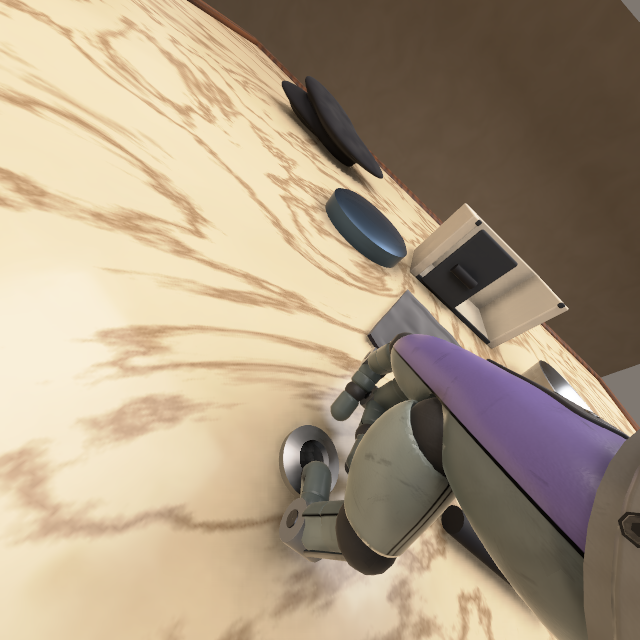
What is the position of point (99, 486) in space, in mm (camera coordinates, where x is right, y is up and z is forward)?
(-83, -63, 96)

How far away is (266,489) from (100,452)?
0.073 m

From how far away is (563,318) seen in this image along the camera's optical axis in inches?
148.23

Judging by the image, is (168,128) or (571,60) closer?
(168,128)

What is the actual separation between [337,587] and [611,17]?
4.620 metres

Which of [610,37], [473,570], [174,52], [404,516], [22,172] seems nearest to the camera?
[404,516]

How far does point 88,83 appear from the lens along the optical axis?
235mm

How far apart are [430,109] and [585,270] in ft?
9.594

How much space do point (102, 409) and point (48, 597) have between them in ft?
0.186

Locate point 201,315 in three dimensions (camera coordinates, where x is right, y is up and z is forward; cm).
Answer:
(-7.6, 0.3, 16.3)

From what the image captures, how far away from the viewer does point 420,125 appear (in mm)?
3249

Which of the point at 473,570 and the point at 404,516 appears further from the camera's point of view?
the point at 473,570

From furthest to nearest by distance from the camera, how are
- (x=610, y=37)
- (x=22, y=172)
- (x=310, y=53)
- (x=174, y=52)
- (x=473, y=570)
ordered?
(x=310, y=53), (x=610, y=37), (x=174, y=52), (x=473, y=570), (x=22, y=172)

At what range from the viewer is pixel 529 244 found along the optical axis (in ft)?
11.372

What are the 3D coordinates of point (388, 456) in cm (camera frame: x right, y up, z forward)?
(2.0, -4.0, 7.5)

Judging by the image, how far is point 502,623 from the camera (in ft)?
0.529

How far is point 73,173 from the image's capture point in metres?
0.169

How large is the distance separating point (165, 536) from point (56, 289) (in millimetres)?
123

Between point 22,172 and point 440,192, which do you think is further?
point 440,192

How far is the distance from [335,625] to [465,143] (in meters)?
4.267

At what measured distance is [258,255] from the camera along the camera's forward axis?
234mm

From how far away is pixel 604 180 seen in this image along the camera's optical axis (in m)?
2.924

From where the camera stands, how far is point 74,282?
0.430 ft
